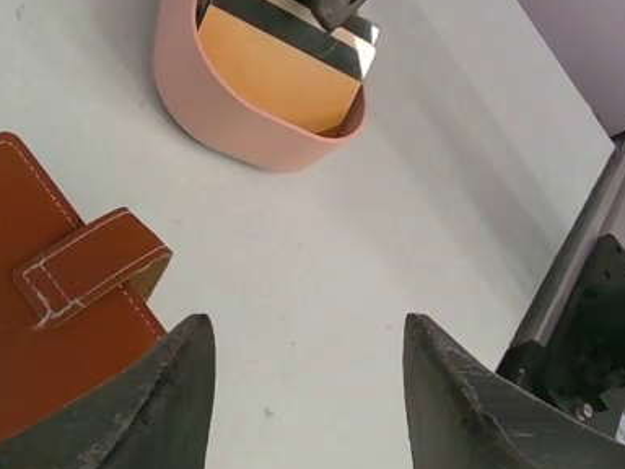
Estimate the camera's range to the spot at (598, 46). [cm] 70.0
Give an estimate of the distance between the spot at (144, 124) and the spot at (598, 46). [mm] 548
